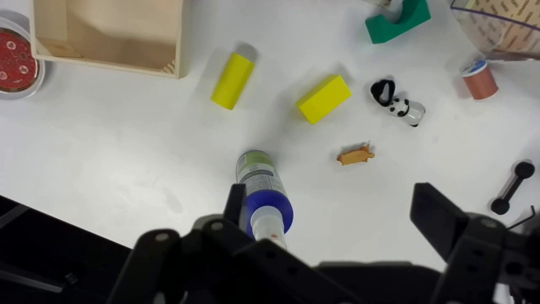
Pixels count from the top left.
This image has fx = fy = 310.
Operator: is the small crate at pixel (122, 31) down or up from the yellow cylinder in the frame
Robot: Up
Operator: Is the black-and-white figurine sitting left or right of the yellow cylinder in the photo?
Robot: Right
Operator: Is the 0.01 m finger gap too small to fit the yellow cylinder?
Robot: Yep
Operator: If the robot picked up the blue bottle, would it need to carry it left or right to reach the small crate at pixel (122, 31)?
Robot: Left
Operator: Against the reddish spool, is the blue bottle nearer to or farther from the camera? Reply closer or farther.
Robot: Closer
Operator: Estimate the width of the yellow block at pixel (324, 99): is it below 0.062 m?
Robot: Yep
Operator: Which side is the green arched block at pixel (397, 29) on compared to the reddish spool in the image, right or left?
Robot: Left
